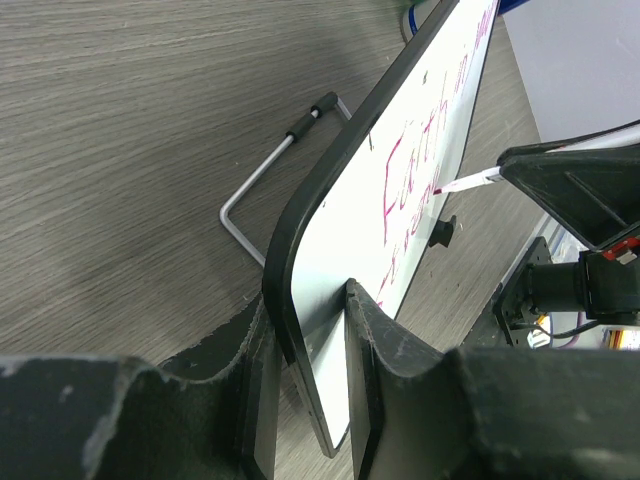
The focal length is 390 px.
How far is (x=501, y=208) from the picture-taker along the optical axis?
0.516 m

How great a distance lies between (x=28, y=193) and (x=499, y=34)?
0.663 metres

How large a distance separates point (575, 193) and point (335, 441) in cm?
21.1

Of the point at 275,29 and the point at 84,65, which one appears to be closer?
the point at 84,65

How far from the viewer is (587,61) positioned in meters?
0.596

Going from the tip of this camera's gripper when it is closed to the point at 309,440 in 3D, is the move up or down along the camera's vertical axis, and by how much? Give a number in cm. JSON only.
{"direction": "down", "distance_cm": 11.3}

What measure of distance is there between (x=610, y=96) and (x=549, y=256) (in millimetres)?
267

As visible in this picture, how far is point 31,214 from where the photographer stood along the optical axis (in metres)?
0.174

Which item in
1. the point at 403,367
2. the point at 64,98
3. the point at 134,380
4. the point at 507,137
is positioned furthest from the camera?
the point at 507,137

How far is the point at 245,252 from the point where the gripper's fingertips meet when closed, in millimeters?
106

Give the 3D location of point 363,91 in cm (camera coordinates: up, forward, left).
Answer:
(13.5, 35.0, -3.8)

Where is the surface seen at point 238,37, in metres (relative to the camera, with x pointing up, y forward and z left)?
(0.139, 0.265, 0.056)

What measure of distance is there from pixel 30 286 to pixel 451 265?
356 millimetres

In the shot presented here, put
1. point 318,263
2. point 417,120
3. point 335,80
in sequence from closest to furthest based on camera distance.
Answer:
1. point 318,263
2. point 417,120
3. point 335,80

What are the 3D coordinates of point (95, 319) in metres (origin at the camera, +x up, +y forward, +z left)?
(-0.037, 0.185, 0.107)

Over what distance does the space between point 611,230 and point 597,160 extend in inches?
1.97

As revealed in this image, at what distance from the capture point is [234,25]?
264mm

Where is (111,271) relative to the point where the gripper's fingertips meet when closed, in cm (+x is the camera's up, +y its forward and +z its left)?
(0.4, 4.3, 10.0)

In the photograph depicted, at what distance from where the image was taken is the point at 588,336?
0.658 m

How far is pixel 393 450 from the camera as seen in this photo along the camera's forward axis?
0.061 metres

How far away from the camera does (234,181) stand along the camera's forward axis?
0.812ft

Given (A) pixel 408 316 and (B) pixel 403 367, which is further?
(A) pixel 408 316

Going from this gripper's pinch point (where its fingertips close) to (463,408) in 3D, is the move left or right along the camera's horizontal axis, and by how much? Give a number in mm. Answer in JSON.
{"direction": "right", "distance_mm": 16}

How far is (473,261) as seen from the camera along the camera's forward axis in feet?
1.460

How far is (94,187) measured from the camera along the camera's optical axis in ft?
0.633

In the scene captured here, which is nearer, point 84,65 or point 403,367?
point 403,367

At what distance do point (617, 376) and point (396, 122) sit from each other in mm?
120
